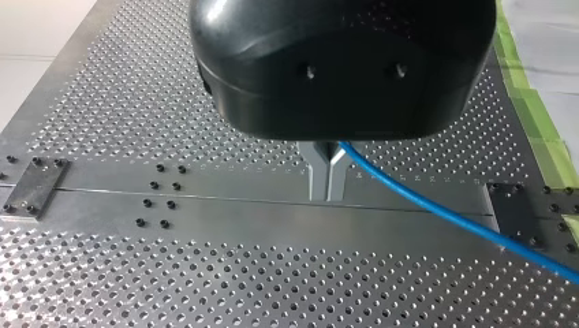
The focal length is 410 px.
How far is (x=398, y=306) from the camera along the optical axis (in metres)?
0.456

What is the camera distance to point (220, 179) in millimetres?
567

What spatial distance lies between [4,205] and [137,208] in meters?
0.164

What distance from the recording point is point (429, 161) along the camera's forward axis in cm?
59.3

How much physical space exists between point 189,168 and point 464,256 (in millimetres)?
375

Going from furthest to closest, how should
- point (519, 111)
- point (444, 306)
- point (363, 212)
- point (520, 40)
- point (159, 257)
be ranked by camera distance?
point (520, 40)
point (519, 111)
point (363, 212)
point (159, 257)
point (444, 306)

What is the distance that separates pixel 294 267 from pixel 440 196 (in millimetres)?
222

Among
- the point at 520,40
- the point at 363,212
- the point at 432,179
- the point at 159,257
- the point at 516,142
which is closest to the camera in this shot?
the point at 159,257

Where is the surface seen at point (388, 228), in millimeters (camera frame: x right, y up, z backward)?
(118, -65, -520)

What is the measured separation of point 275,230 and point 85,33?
0.572m

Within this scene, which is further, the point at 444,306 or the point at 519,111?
the point at 519,111

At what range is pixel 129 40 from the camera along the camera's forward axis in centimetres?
77.5

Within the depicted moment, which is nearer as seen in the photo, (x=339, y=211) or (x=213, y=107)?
(x=339, y=211)

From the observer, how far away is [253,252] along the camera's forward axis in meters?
0.496

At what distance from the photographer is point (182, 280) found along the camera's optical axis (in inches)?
18.57

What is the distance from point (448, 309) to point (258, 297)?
20.8 centimetres

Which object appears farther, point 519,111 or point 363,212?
point 519,111

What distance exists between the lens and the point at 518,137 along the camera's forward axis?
0.626 meters

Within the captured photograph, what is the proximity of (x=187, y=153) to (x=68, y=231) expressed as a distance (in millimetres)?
181

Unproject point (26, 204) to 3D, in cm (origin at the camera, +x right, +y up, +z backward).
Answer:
(-34.1, -3.5, -53.0)

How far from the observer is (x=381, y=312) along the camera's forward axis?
0.452 meters

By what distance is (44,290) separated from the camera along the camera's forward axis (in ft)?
1.525

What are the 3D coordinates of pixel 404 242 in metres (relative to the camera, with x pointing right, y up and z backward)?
(0.135, -0.080, -0.508)
